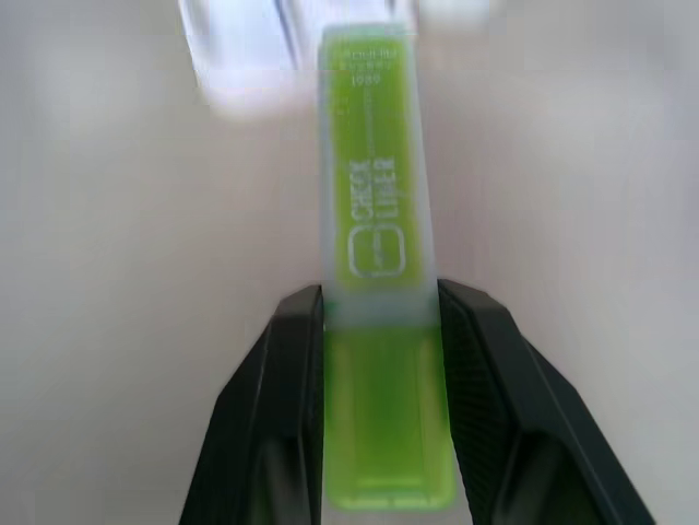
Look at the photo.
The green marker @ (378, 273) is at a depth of 87 millimeters.
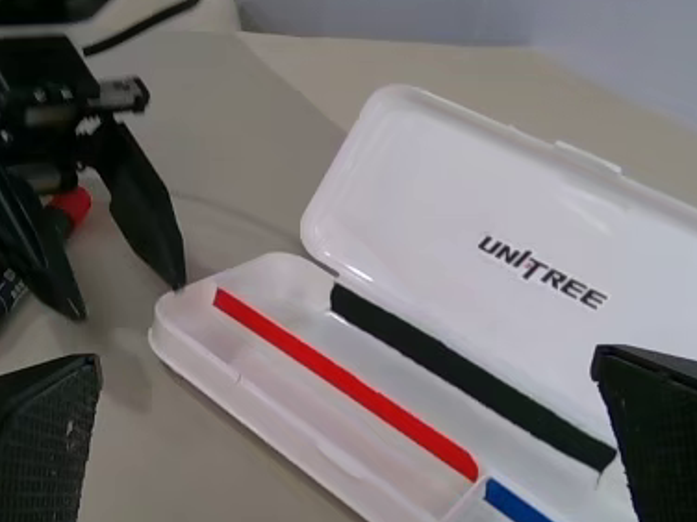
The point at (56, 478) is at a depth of 80 millimeters.
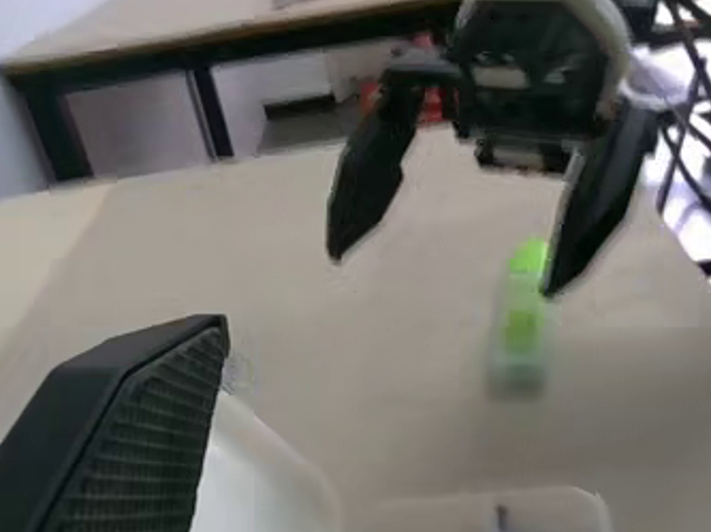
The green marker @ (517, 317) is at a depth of 401 millimeters.
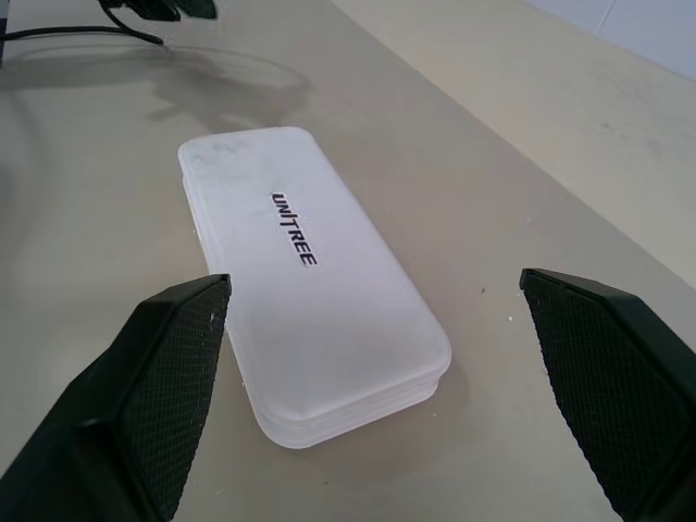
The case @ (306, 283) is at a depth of 195 millimeters.
